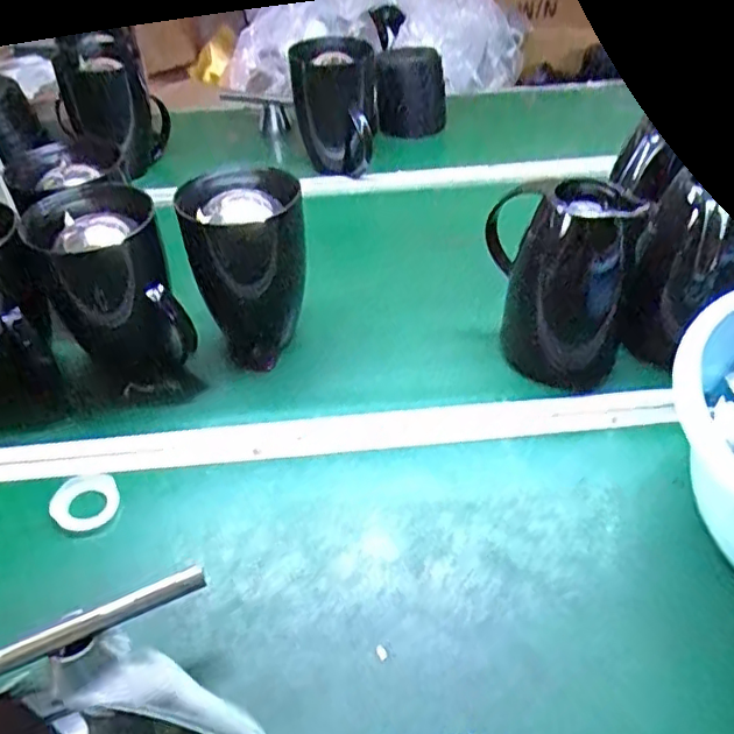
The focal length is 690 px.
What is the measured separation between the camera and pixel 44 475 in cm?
67.7

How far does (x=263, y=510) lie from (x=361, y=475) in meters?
0.10

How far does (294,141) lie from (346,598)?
98.7 cm

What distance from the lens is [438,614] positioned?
0.56m

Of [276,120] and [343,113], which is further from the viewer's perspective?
[276,120]

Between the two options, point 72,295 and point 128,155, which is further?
point 128,155

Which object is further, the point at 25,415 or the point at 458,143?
the point at 458,143

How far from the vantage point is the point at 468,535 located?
0.60 m

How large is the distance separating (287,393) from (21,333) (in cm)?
29.1

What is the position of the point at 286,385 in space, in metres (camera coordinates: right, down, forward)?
(-0.090, 0.020, 0.760)

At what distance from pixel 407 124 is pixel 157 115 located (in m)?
0.43

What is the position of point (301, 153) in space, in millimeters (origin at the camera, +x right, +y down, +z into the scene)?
(-128, -416, 1334)

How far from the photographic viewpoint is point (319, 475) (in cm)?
66.6

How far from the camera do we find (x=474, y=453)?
686 millimetres

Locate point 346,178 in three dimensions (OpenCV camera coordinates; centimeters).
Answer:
(-3.3, -30.8, 112.1)

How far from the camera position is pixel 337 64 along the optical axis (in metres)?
1.07

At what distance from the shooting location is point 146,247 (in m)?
0.70

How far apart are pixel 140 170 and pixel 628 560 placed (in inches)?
38.64

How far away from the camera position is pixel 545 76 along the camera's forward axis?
1.97 m

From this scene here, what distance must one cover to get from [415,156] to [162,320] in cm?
72.5

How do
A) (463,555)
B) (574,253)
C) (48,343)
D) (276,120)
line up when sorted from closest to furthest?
1. (463,555)
2. (574,253)
3. (48,343)
4. (276,120)

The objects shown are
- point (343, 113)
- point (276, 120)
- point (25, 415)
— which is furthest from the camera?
point (276, 120)

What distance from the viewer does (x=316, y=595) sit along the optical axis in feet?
1.86
